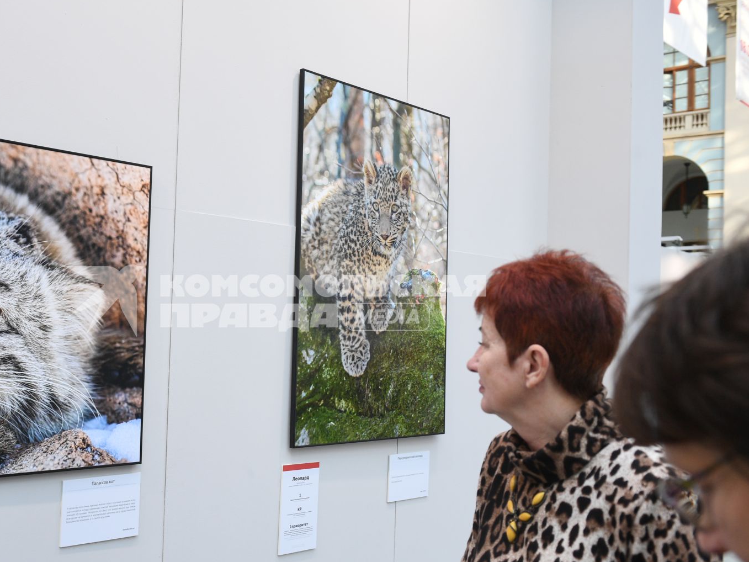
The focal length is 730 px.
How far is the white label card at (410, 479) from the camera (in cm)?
373.6
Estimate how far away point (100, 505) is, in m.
2.611
